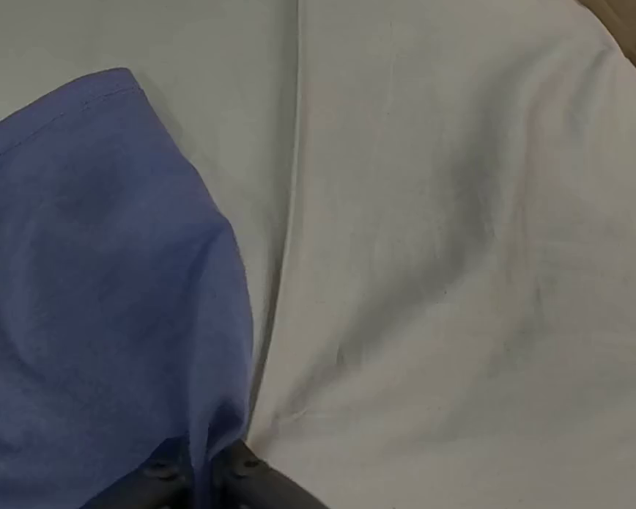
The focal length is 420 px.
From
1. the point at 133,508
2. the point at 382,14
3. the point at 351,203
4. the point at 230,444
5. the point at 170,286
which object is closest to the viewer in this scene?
the point at 133,508

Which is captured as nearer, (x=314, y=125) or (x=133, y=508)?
(x=133, y=508)

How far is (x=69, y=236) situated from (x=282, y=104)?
0.096 m

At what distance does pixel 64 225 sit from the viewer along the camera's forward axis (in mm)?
115

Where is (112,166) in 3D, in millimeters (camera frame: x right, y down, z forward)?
(-68, -31, 126)

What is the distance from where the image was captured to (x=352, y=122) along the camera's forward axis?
16.5 centimetres

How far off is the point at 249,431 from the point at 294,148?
0.322 ft

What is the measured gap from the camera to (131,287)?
0.114 meters

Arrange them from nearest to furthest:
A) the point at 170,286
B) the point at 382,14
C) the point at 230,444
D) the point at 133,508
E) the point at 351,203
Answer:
the point at 133,508, the point at 230,444, the point at 170,286, the point at 351,203, the point at 382,14

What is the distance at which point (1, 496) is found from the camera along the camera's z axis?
7.9cm

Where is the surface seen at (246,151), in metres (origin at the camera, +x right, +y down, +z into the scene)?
(-0.024, -0.037, 0.145)

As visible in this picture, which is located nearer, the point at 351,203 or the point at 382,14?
the point at 351,203

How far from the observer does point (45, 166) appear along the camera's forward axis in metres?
0.121

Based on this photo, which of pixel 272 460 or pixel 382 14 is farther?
pixel 382 14

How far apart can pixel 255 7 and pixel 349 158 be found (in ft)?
0.335

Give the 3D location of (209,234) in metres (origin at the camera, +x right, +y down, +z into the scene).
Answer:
(-0.033, -0.006, 0.124)

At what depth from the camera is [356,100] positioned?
0.171 metres

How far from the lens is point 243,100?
0.510 ft

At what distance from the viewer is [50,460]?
3.46 inches

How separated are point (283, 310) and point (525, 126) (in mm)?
166

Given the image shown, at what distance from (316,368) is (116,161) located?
0.094m

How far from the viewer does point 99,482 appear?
90 mm

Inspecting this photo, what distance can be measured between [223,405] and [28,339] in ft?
0.202
